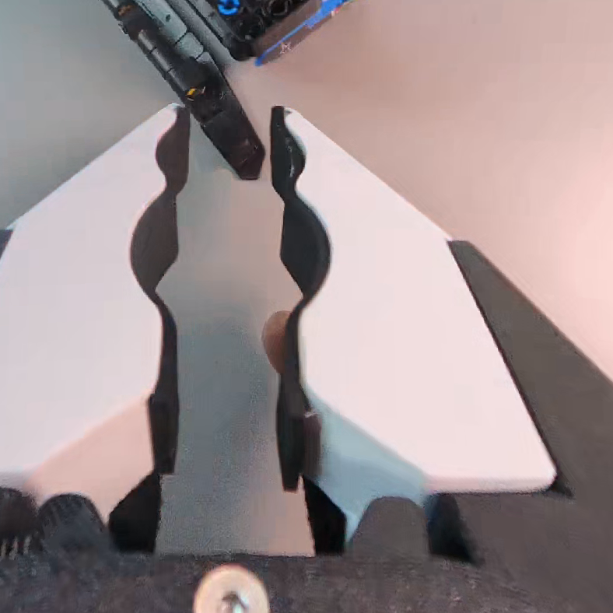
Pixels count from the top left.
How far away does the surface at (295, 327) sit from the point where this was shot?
83 millimetres.
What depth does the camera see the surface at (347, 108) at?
169 millimetres.
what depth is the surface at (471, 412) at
76 millimetres.
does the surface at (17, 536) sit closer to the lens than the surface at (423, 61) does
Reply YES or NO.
YES.
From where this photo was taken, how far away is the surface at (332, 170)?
109 millimetres.
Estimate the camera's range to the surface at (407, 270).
91 millimetres.
